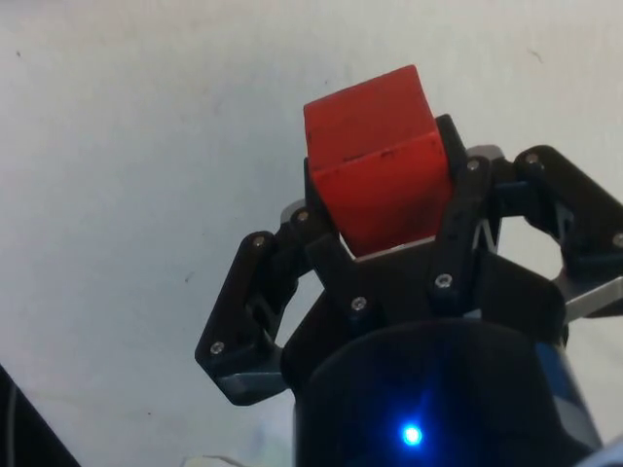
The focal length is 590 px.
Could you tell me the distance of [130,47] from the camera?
1.353 ft

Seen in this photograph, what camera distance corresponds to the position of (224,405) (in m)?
0.662

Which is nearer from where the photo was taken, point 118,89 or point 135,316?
point 118,89

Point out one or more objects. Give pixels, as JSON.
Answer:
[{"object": "cube", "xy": [375, 161]}]

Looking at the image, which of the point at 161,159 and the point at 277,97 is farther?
the point at 161,159

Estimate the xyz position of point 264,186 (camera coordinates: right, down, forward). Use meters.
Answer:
(-0.040, -0.047, 0.482)

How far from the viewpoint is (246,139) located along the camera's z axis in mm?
456

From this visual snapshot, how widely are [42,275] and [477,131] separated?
15.69 inches

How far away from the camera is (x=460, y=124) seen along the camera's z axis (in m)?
0.448

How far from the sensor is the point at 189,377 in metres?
0.631

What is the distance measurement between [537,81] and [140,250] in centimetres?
34.9

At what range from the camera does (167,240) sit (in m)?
0.517

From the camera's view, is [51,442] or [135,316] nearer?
[135,316]

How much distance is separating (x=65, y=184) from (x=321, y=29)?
240mm

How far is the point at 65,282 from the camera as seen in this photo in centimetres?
54.7

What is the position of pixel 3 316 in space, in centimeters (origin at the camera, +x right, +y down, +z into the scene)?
(-29.9, 7.0, 57.5)

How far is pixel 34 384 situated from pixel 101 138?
12.81 inches

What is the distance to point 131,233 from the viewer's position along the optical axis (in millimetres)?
512
